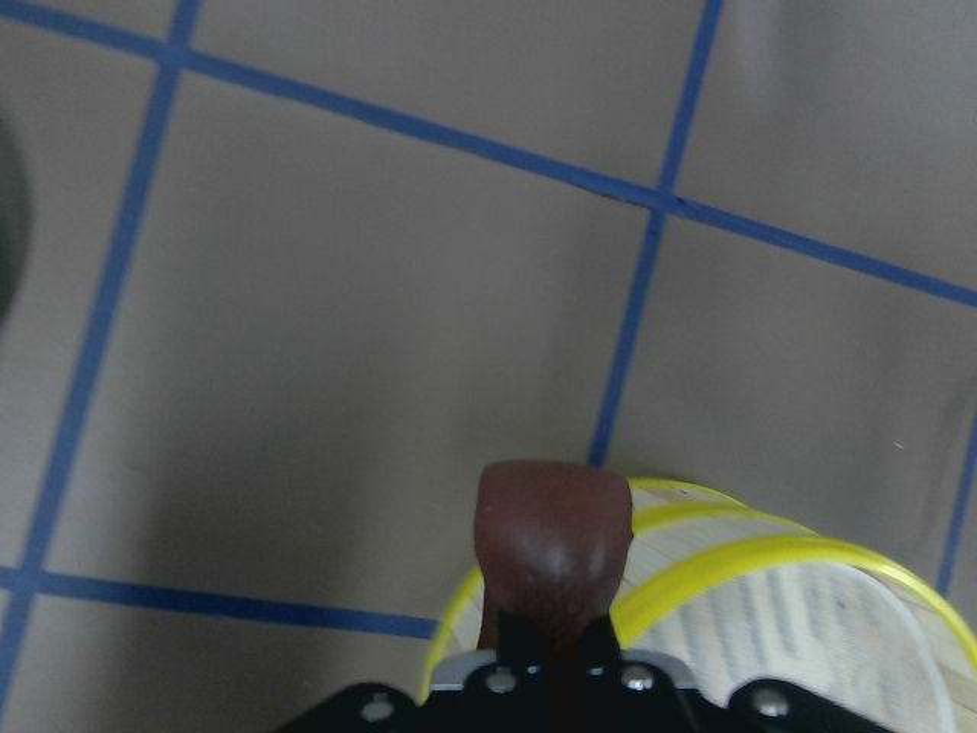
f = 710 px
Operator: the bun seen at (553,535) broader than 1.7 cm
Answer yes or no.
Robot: yes
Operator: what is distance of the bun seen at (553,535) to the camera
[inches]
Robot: roughly 5.8 in
